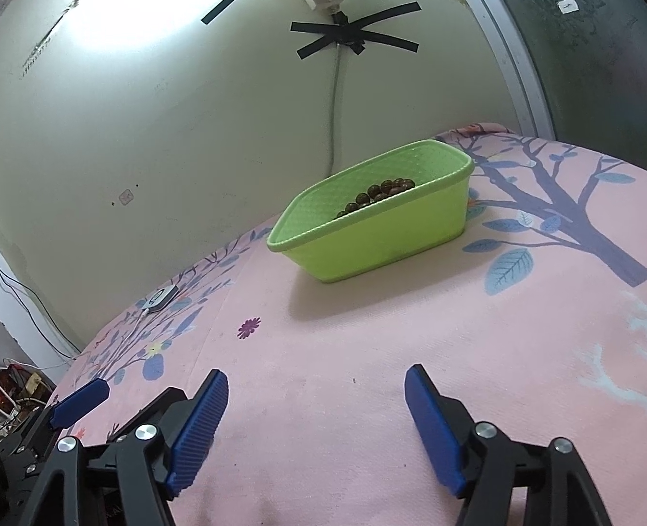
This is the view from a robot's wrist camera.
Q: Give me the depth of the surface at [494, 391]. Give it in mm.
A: Around 104 millimeters.
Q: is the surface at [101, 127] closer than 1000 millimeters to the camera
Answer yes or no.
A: Yes
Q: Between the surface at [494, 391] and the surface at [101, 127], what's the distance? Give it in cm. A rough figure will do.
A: About 67 centimeters.
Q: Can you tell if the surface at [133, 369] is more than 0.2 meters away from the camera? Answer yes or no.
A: Yes
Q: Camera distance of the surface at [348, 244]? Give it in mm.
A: Depth: 207 millimeters.
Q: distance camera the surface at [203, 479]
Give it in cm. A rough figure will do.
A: Depth: 13 centimeters.
